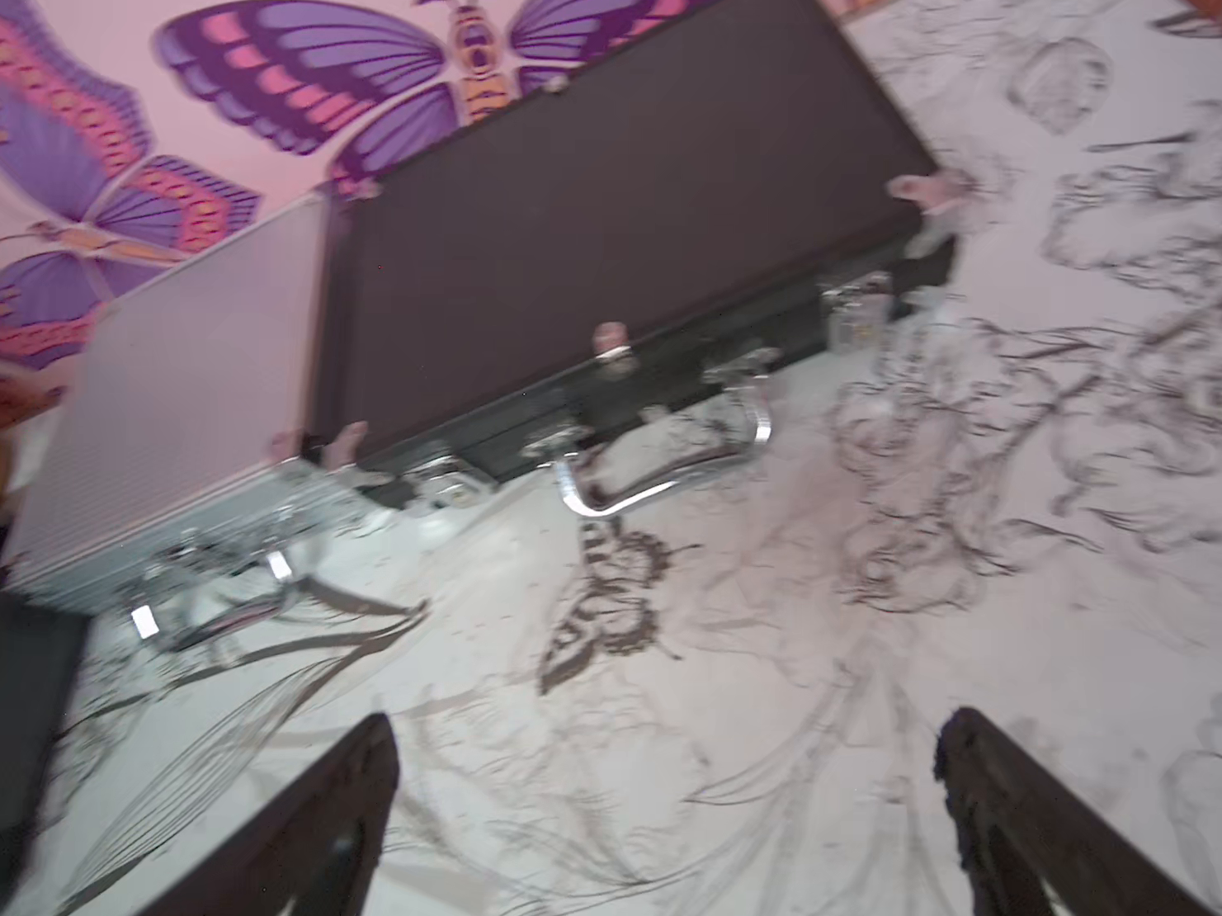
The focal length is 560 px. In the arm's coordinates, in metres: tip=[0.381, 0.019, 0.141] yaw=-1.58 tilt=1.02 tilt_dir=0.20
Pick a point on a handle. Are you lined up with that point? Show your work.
Handle: at (739, 378)
Where the gripper would land if it went straight down: (785, 759)
Error right in the picture ≈ -0.002 m
Error up in the picture ≈ 0.141 m
Picture right, in the arm's axes = (cos(yaw), sin(yaw)) = (cos(-1.58), sin(-1.58)) = (-0.009, -1.000)
Picture up, in the arm's axes = (-sin(yaw), cos(yaw)) = (1.000, -0.009)
Move = error right × picture right + error up × picture up = -0.002 × (-0.009, -1.000) + 0.141 × (1.000, -0.009) = (0.141, 0.001) m
Target = tip + move = (0.381, 0.019) + (0.141, 0.001) = (0.522, 0.020) m
Length of the move = √(0.141² + 0.001²) = 0.141 m
Lined up (within 0.02 m)? 0.141 ≥ 0.02, so no
